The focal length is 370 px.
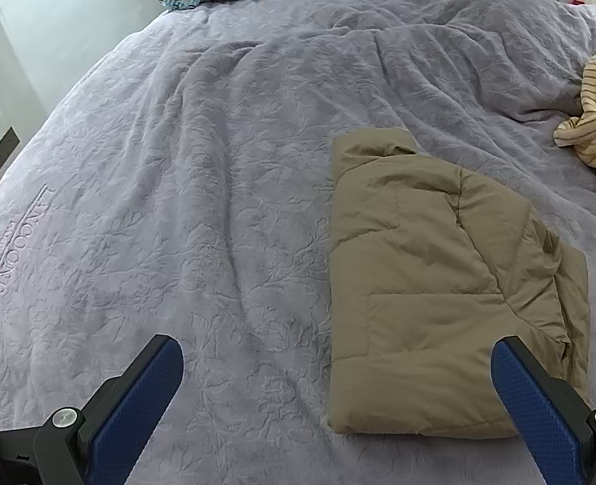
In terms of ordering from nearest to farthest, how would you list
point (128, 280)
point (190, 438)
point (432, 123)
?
1. point (190, 438)
2. point (128, 280)
3. point (432, 123)

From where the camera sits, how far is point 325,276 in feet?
1.557

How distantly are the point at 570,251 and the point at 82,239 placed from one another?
0.691 metres

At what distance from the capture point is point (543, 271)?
341mm

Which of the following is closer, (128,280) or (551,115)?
(128,280)

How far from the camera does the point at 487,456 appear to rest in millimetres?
321

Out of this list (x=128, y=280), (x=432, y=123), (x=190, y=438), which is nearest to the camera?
(x=190, y=438)

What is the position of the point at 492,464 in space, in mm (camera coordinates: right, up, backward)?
(205, -247, -315)

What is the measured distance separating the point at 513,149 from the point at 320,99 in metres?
0.384

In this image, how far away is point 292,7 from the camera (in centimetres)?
97.3

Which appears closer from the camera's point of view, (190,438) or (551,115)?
(190,438)

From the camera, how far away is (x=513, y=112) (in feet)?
2.207

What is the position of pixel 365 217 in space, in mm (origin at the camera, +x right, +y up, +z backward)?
(74, 28, -407)

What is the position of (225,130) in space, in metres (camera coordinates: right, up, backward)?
(-0.131, 0.197, -0.632)

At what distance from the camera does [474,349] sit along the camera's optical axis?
0.303 metres

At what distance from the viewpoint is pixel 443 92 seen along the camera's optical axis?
655 mm

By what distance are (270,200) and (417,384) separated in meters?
0.345

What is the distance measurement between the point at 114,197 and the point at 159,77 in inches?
12.97

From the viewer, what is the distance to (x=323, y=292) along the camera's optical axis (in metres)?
0.459

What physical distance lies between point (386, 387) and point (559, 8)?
1.013 m

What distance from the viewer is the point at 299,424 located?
37.2 cm

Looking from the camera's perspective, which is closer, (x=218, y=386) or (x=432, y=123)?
(x=218, y=386)

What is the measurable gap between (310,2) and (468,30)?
526 mm
